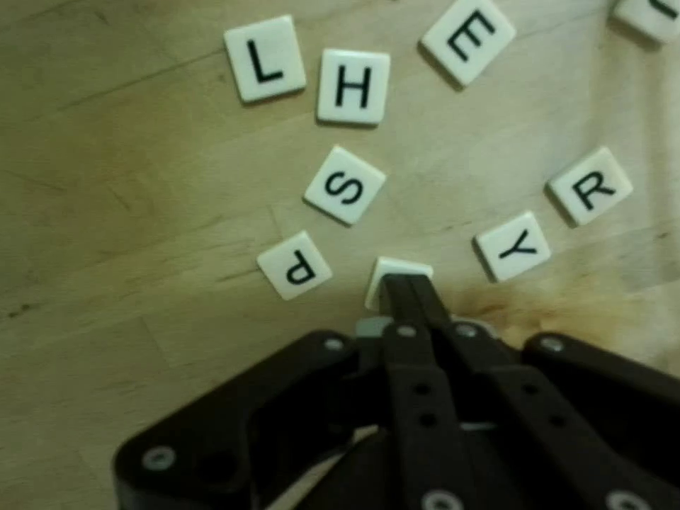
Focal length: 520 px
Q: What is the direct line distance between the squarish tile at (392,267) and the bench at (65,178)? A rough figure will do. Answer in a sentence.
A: A straight line from the squarish tile at (392,267) to the bench at (65,178) would be 11 cm long.
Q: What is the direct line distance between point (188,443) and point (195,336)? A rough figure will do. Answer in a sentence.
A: A straight line from point (188,443) to point (195,336) would be 10 cm long.
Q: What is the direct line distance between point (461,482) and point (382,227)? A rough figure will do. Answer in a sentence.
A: A straight line from point (461,482) to point (382,227) would be 10 cm long.
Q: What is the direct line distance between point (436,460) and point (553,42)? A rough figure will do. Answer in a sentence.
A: A straight line from point (436,460) to point (553,42) would be 12 cm long.
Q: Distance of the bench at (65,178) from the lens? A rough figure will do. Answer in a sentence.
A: The z-distance from the camera to the bench at (65,178) is 15 cm.
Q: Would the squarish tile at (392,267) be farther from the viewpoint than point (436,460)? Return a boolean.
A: true
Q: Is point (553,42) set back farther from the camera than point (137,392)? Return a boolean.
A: false
